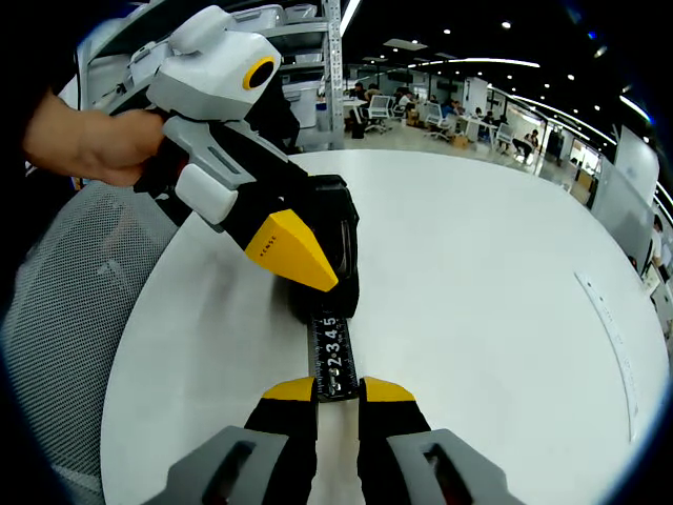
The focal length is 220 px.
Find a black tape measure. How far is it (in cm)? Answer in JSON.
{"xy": [328, 328], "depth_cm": 14.2}
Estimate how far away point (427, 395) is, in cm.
12.2
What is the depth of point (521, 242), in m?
0.23
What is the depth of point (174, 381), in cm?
12.2
